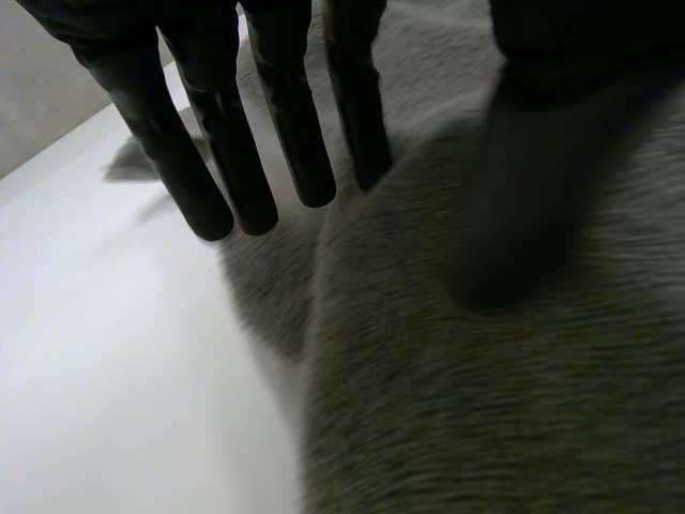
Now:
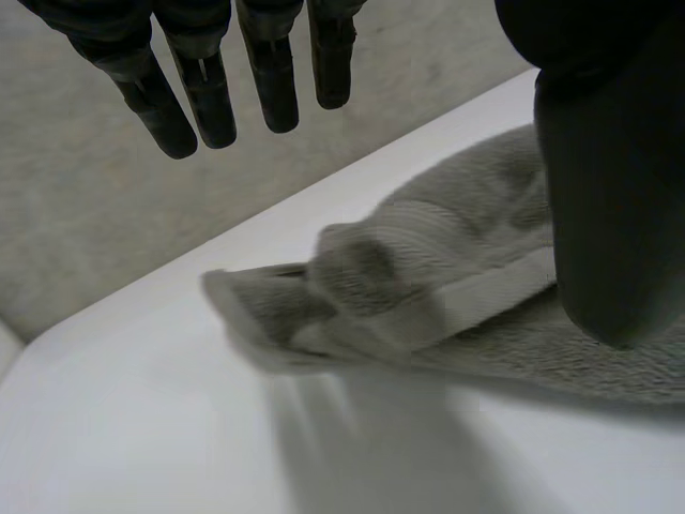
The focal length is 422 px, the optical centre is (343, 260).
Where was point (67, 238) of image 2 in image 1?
out of view
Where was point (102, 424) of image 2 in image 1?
[84, 222]
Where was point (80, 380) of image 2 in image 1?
[49, 205]
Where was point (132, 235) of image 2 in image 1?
[59, 77]
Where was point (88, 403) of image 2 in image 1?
[64, 215]
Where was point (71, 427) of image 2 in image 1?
[55, 232]
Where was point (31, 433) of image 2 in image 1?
[17, 246]
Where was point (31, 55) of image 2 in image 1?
out of view
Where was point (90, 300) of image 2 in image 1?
[31, 152]
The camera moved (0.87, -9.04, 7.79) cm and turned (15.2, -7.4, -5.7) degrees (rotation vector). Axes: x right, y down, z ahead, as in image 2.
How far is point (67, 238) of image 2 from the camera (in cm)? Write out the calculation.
Match in image 1: out of view, so can't triangulate
Estimated depth ≈ 61.1 cm
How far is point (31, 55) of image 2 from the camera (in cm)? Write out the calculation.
Match in image 1: out of view, so can't triangulate
Estimated depth ≈ 52.8 cm
